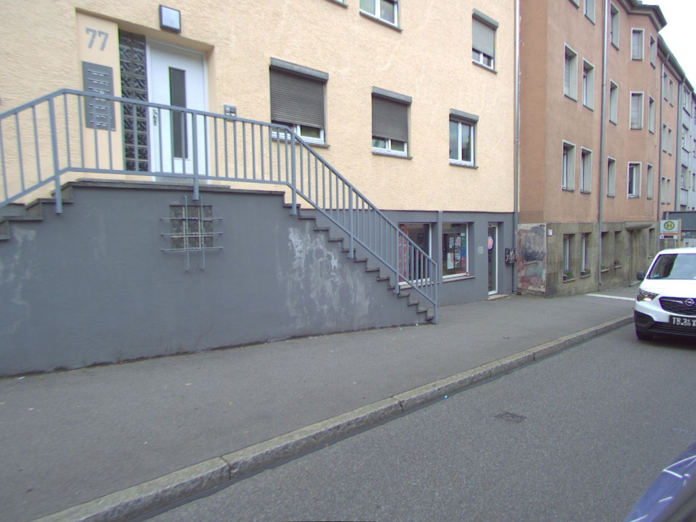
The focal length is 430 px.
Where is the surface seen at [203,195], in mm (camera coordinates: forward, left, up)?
(5526, 1879, 821)

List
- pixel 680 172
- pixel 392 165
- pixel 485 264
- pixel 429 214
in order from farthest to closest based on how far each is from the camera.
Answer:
1. pixel 680 172
2. pixel 485 264
3. pixel 429 214
4. pixel 392 165

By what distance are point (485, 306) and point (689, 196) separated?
29.3m

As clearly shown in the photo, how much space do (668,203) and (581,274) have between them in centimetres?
1663

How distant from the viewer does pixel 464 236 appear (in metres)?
12.5

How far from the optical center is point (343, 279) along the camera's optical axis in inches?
286

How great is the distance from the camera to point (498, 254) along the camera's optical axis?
44.6ft

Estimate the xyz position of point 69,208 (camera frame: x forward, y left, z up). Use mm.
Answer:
(4515, 2997, 544)

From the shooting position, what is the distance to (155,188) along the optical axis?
5112 millimetres

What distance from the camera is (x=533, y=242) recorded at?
13770 mm

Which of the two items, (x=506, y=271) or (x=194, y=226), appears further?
(x=506, y=271)

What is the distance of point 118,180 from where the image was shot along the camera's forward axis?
5.77 metres

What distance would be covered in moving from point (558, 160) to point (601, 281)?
6.15 m

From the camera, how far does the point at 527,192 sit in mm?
13785

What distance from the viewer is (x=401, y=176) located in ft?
33.0

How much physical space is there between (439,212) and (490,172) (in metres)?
2.70

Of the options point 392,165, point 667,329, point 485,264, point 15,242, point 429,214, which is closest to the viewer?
point 15,242

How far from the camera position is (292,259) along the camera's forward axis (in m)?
6.54

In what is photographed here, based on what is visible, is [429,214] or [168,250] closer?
[168,250]

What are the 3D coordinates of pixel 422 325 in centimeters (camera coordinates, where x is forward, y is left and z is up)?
(832, -141, -118)

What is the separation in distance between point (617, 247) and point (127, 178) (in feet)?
69.0

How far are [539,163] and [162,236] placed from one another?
1279 cm

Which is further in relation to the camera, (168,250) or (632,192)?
(632,192)
